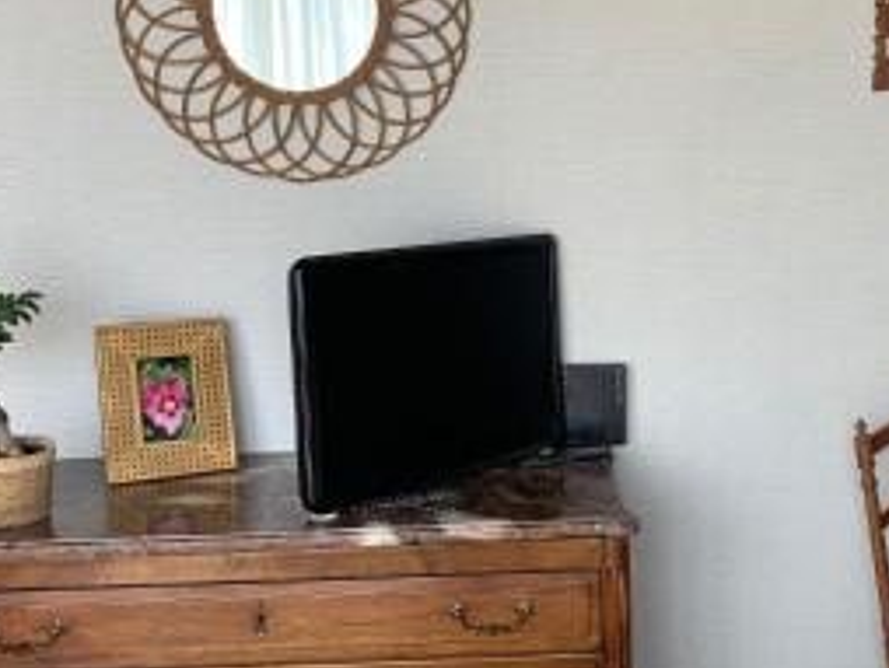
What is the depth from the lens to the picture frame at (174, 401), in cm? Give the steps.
Opposite edges: (165, 319), (165, 480)
Real size across the line of sight ≈ 28.5 cm
Size in the image = 480 - 319 = 161 px
Focal length ≈ 1410 px
Depth = focal length · real size / size in the image = 1410 · 28.5 / 161 = 249.6 cm
